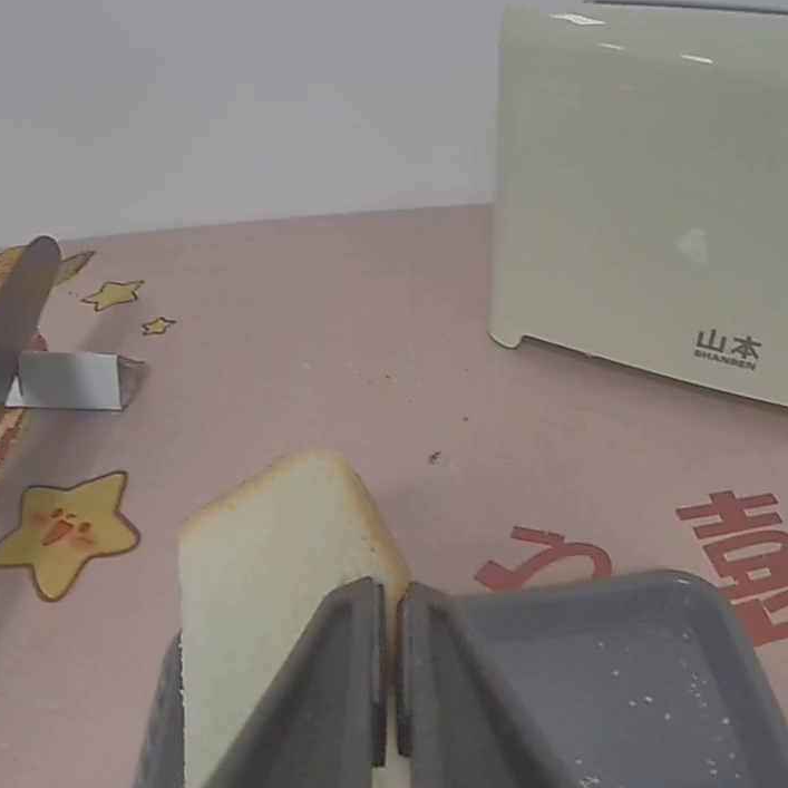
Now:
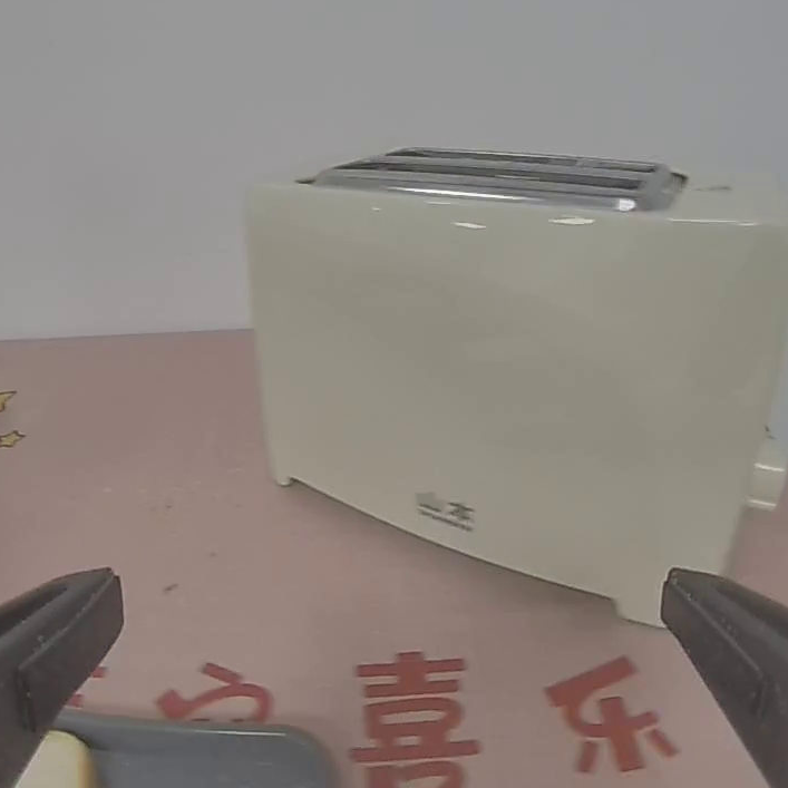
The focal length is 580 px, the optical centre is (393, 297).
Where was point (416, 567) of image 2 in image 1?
[678, 406]
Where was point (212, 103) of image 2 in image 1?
out of view
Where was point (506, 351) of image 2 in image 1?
out of view
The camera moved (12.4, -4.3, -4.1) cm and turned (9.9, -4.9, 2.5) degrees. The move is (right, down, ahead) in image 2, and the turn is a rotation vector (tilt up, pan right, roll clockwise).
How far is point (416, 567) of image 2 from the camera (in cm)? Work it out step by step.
Same point in image 1: (678, 406)
Lens distortion: too large to triangulate
Depth by eye ~ 23.8 cm
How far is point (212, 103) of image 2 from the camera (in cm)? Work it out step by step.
Same point in image 1: out of view, so can't triangulate
Depth by eye ~ 42.5 cm
